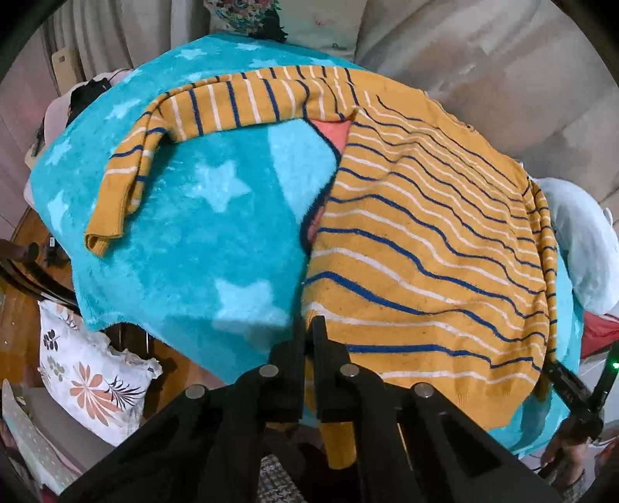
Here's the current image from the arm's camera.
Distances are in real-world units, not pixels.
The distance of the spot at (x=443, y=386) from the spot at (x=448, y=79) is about 48.5cm.
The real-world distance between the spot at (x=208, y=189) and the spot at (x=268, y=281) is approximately 9.2cm.
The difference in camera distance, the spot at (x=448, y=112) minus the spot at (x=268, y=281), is 18.3cm.
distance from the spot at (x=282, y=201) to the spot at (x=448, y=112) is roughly 42.3cm
